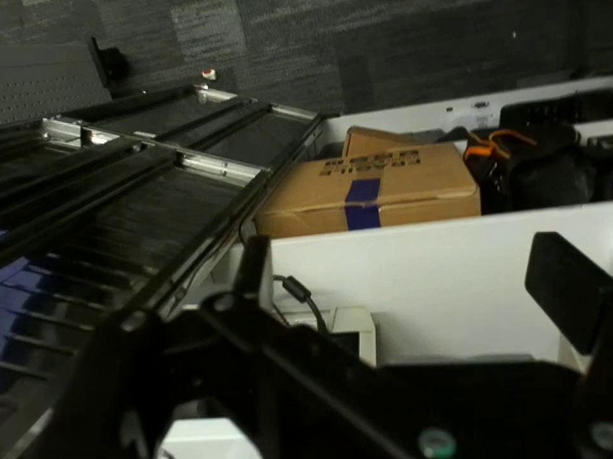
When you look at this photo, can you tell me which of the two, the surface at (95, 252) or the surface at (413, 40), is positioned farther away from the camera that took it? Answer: The surface at (413, 40)
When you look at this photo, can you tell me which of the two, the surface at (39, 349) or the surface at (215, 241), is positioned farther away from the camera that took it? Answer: The surface at (215, 241)
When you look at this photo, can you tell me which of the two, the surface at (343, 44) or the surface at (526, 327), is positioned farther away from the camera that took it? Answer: The surface at (343, 44)
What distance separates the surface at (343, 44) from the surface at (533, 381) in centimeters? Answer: About 136.5 centimetres
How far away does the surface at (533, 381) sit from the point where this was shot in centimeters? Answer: About 8.5 centimetres
